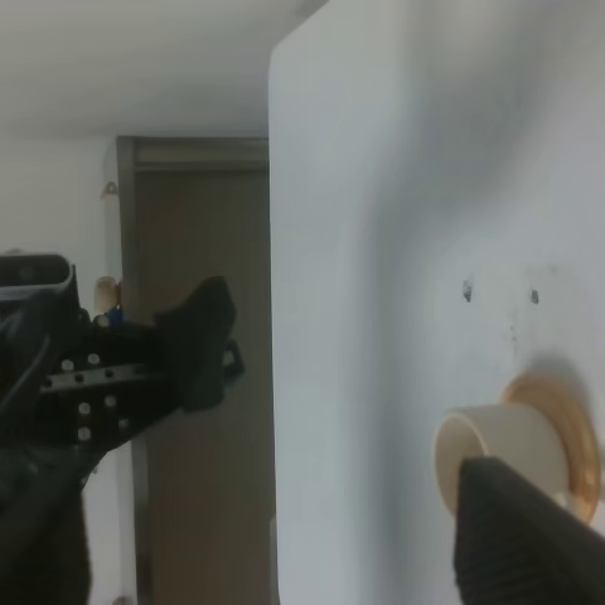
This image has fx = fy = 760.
Q1. Along the gripper's forward direction, how far do the fingertips have left to the cup? Roughly is fine.
A1. 0.18 m

Q2. Determine how far the end effector tips are from the orange coaster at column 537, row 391. Roughly is fine.
A2. 0.26 m

Q3. Is the target, the cup, left or right of where the fingers are?
A3. right

